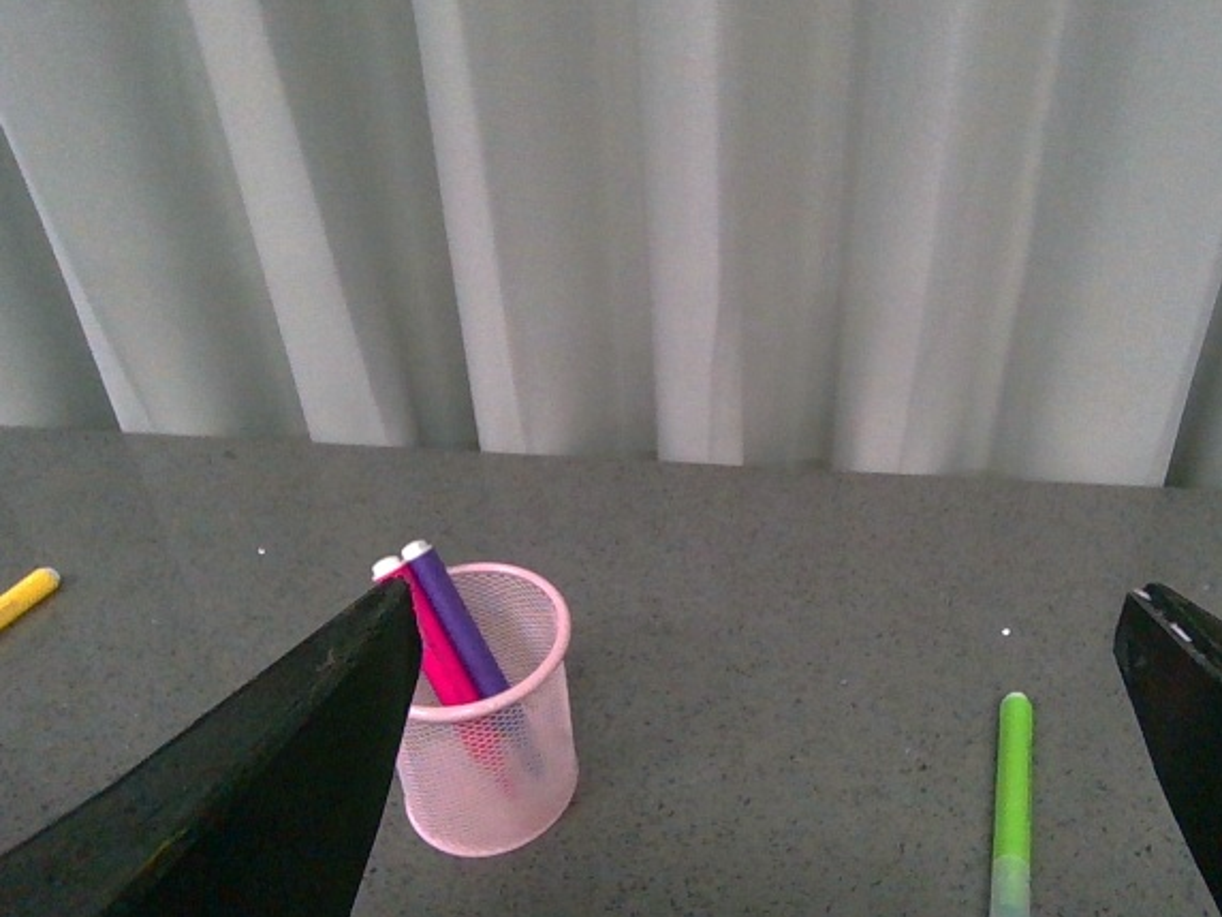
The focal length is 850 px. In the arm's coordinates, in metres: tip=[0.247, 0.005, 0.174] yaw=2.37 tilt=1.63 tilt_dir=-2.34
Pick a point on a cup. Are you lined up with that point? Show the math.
Cup: at (496, 751)
Going straight down, the gripper lands: below the picture
Offset right in the picture ≈ -0.090 m
Offset up in the picture ≈ 0.161 m
Picture right, in the arm's axes = (cos(yaw), sin(yaw)) = (cos(2.37), sin(2.37)) = (-0.717, 0.697)
Picture up, in the arm's axes = (-sin(yaw), cos(yaw)) = (-0.697, -0.717)
Move = offset right × picture right + offset up × picture up = -0.090 × (-0.717, 0.697) + 0.161 × (-0.697, -0.717) = (-0.048, -0.178) m
Goal = tip + move = (0.247, 0.005) + (-0.048, -0.178) = (0.199, -0.173) m
Length of the move = √((-0.048)² + (-0.178)²) = 0.184 m
Lined up (within 0.02 m)? 0.184 ≥ 0.02, so no
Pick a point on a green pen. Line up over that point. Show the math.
Green pen: at (1009, 802)
Going straight down, the gripper lands: below the picture
Offset right in the picture ≈ 0.130 m
Offset up in the picture ≈ 0.181 m
Picture right, in the arm's axes = (cos(yaw), sin(yaw)) = (cos(2.37), sin(2.37)) = (-0.717, 0.697)
Picture up, in the arm's axes = (-sin(yaw), cos(yaw)) = (-0.697, -0.717)
Move = offset right × picture right + offset up × picture up = 0.130 × (-0.717, 0.697) + 0.181 × (-0.697, -0.717) = (-0.219, -0.039) m
Goal = tip + move = (0.247, 0.005) + (-0.219, -0.039) = (0.028, -0.034) m
Length of the move = √((-0.219)² + (-0.039)²) = 0.222 m
Already lined up (within 0.02 m)? 0.222 ≥ 0.02, so no
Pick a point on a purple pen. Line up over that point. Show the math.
Purple pen: at (460, 618)
Going straight down, the gripper lands: below the picture
Offset right in the picture ≈ -0.110 m
Offset up in the picture ≈ 0.208 m
Picture right, in the arm's axes = (cos(yaw), sin(yaw)) = (cos(2.37), sin(2.37)) = (-0.717, 0.697)
Picture up, in the arm's axes = (-sin(yaw), cos(yaw)) = (-0.697, -0.717)
Move = offset right × picture right + offset up × picture up = -0.110 × (-0.717, 0.697) + 0.208 × (-0.697, -0.717) = (-0.066, -0.226) m
Goal = tip + move = (0.247, 0.005) + (-0.066, -0.226) = (0.181, -0.221) m
Length of the move = √((-0.066)² + (-0.226)²) = 0.235 m
Already lined up (within 0.02 m)? 0.235 ≥ 0.02, so no
